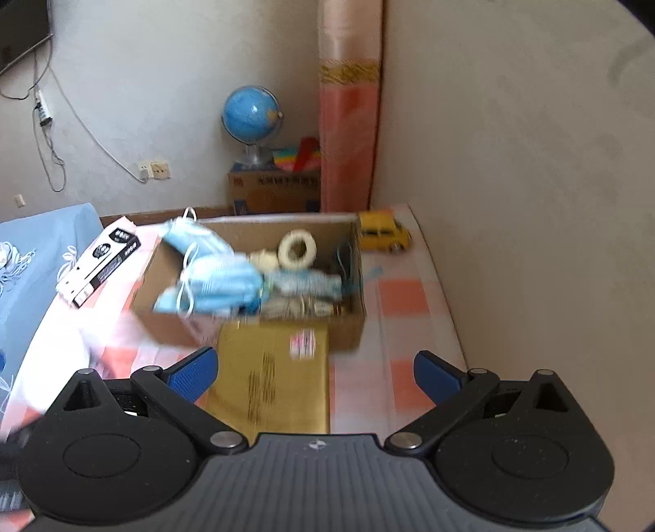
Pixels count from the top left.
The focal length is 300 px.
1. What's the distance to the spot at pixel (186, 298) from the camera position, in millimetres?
I'd say 264 millimetres.
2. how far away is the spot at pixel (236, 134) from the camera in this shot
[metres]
The camera is 0.927 metres from the spot at pixel (236, 134).
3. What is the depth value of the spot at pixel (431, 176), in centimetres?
About 39.6 centimetres.
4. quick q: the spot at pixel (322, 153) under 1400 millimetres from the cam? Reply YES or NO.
YES
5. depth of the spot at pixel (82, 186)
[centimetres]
I'd say 118.3 centimetres.
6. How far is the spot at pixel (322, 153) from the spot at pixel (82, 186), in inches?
Roughly 51.3 inches in a straight line.
